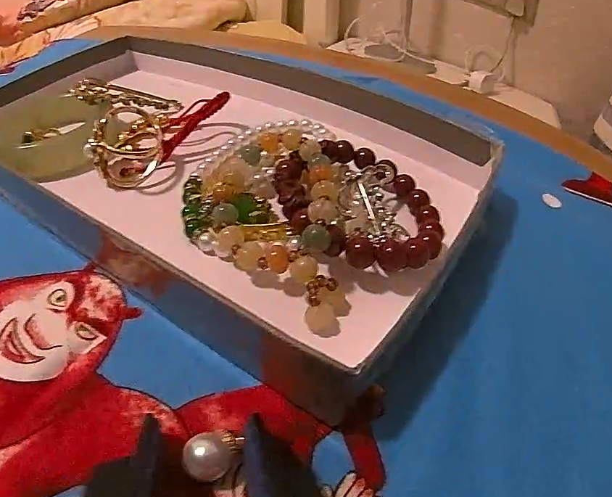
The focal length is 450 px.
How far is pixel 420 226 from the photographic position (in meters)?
0.189

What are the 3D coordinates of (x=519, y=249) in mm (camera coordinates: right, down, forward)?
(107, -3, 205)

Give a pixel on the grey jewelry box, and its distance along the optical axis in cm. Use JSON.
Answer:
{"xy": [270, 342], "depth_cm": 11.7}

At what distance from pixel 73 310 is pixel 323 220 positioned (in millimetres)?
97

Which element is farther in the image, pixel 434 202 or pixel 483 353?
pixel 434 202

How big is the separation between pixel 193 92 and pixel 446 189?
0.179 meters

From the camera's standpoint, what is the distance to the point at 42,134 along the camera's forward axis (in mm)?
240

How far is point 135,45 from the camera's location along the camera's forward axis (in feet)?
1.040

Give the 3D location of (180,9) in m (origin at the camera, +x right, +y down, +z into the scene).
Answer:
(-0.236, -0.529, 0.850)

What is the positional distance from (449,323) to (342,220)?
0.056 m

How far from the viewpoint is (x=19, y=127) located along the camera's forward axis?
9.04 inches

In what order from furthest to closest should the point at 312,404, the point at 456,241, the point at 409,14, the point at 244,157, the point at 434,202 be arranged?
the point at 409,14, the point at 434,202, the point at 244,157, the point at 456,241, the point at 312,404

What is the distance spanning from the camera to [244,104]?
0.281m

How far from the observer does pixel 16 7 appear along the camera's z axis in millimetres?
1061

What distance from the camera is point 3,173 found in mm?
171

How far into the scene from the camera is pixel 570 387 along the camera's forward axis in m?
0.149

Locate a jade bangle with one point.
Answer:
(43,146)

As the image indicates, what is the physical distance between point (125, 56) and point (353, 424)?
324 mm

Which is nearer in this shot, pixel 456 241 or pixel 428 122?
pixel 456 241
